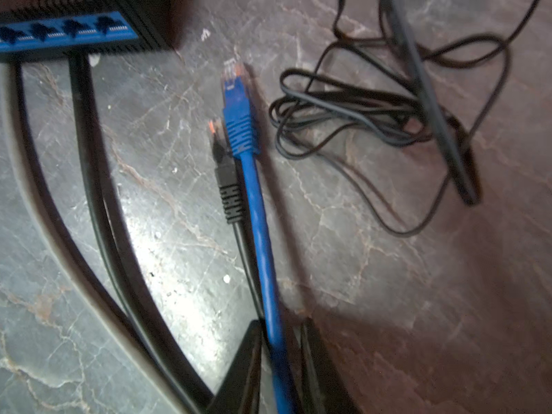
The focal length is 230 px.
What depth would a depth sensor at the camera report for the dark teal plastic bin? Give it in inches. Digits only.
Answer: Not in view
Find the blue plug and give the pixel.
Answer: (236,108)
What's the camera's distance to point (256,64)? Give it in inches. Digits only.
Answer: 4.5
